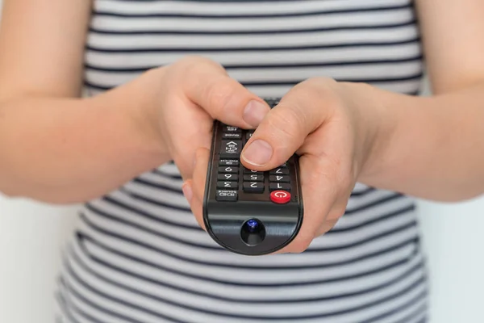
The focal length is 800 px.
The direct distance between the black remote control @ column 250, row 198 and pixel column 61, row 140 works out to 20.0 centimeters.
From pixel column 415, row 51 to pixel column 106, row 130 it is 24.0 centimeters.
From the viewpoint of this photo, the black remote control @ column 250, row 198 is 42.0 centimeters away.
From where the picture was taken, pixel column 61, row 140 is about 56.7 centimeters away.
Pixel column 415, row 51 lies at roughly 60.8 centimeters from the camera.
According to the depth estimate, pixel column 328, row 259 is 60.4 centimeters from the camera.
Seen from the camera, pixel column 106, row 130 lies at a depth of 55.1 centimeters.
